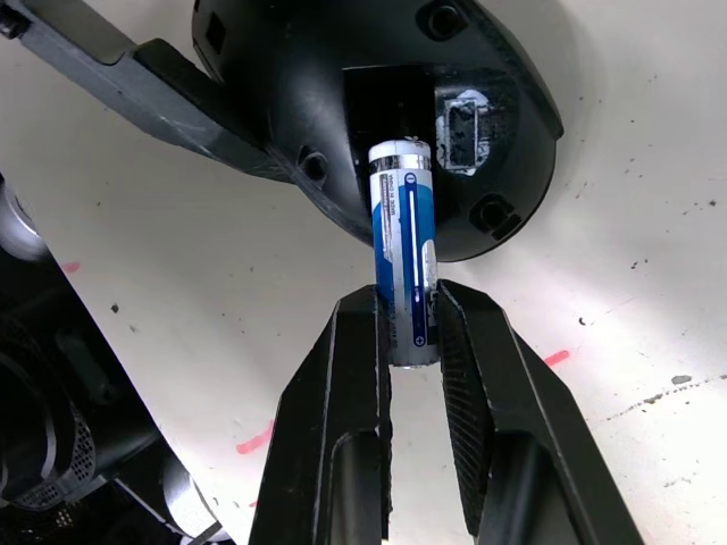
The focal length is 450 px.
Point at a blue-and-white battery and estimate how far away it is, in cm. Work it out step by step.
Location: (400, 164)
Edges: (398, 141), (412, 366)
Apparent size = sqrt((412 - 398)**2 + (366 - 141)**2) = 225 px
Physical size ~ 4.6 cm
Distance from the camera = focal length * physical size / apparent size = 450 * 4.6 / 225 = 9.2 cm
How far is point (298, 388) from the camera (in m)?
0.068
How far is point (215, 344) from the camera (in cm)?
15.8
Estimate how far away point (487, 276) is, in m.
0.125
